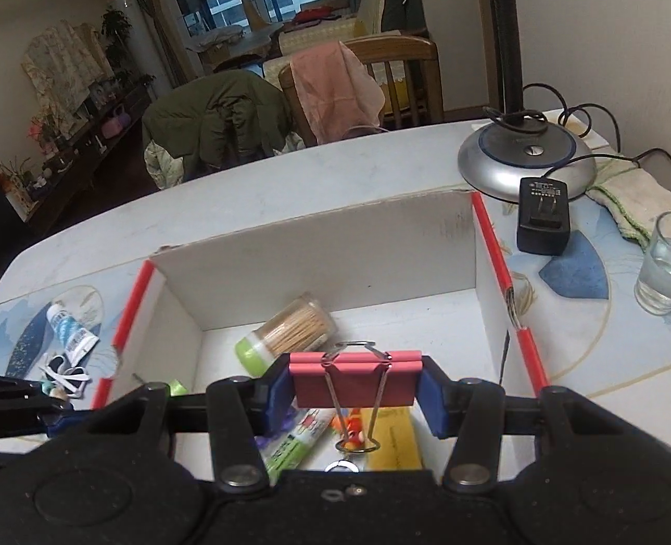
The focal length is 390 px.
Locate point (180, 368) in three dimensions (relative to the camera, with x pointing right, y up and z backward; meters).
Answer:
(-0.146, -0.089, -0.337)

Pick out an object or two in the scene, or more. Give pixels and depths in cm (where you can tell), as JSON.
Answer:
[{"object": "cloth", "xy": [636, 199], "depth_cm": 33.8}, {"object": "toothpaste tube", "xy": [72, 329], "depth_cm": 44.2}, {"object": "black power adapter", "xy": [543, 217], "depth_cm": 32.5}, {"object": "red binder clip", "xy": [355, 379], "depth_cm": 12.9}, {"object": "water glass", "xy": [670, 264]}]

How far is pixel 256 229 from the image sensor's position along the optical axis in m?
0.306

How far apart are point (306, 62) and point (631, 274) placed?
985mm

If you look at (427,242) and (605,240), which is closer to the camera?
(427,242)

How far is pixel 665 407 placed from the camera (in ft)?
0.683

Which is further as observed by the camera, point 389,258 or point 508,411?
point 389,258

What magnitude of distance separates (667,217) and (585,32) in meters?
0.474

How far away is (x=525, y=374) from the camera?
0.183m

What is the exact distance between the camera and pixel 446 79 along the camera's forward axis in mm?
1912

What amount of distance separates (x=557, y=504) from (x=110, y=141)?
13.798 feet

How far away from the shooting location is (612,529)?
35 millimetres

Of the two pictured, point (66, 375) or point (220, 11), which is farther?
point (220, 11)

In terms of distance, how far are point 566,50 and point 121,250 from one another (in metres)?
0.891

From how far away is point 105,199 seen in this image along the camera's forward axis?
2.859 m

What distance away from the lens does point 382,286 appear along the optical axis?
1.129 feet

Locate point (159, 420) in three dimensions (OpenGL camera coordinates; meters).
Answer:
(-0.039, -0.032, -0.075)

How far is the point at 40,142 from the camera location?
2.550 metres
